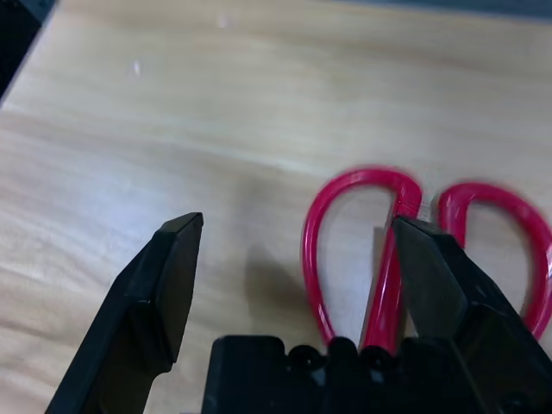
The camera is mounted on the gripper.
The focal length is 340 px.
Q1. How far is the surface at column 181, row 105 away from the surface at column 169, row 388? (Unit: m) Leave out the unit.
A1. 0.13

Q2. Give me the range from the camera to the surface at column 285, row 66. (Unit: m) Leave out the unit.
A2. 0.17

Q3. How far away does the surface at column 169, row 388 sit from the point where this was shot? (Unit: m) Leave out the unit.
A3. 0.13

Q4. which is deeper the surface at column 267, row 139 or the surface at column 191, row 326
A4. surface at column 267, row 139

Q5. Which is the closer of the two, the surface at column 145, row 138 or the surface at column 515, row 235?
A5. surface at column 515, row 235

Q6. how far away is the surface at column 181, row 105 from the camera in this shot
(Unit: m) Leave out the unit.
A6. 0.17

